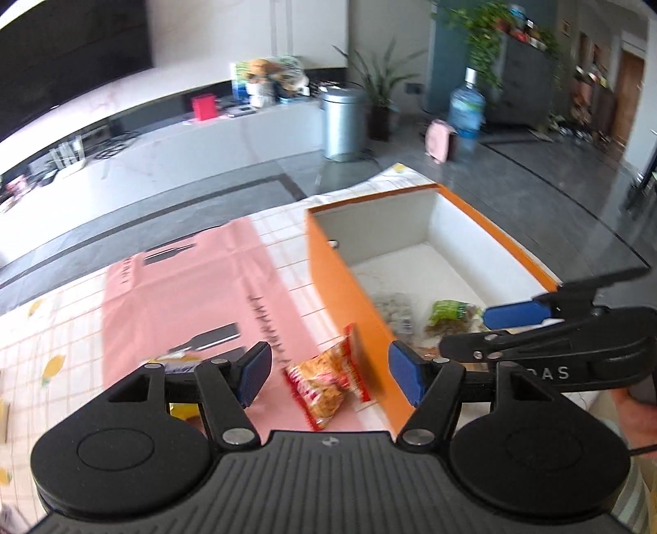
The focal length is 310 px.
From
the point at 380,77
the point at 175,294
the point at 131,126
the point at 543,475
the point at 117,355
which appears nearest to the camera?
the point at 543,475

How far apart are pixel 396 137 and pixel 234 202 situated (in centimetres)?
129.4

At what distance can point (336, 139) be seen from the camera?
163.2 cm

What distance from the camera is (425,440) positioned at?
5.8cm

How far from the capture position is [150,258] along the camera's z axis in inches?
18.68

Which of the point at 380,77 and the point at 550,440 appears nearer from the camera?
the point at 550,440

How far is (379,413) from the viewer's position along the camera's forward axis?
299 millimetres

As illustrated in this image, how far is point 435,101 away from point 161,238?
7.722 ft

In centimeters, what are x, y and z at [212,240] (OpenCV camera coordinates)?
(-20.4, -5.9, 50.4)

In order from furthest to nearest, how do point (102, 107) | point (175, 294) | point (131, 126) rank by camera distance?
point (131, 126), point (102, 107), point (175, 294)

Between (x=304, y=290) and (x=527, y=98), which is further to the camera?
(x=527, y=98)

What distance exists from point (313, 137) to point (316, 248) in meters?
1.596

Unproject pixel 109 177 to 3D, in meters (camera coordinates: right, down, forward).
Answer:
(-1.181, -0.520, 1.272)

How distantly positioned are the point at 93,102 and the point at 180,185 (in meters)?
0.787

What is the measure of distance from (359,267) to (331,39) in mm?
1869

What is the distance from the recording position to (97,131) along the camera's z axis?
1.255 metres

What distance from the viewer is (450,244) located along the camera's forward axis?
17.78 inches

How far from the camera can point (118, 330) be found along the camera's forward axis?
0.364 metres

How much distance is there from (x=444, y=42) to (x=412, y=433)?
2.766 metres

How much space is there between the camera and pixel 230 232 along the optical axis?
1.702ft

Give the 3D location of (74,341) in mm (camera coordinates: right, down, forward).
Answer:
(-394, 104, 342)

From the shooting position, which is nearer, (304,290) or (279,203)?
(304,290)

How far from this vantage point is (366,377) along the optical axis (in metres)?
0.319
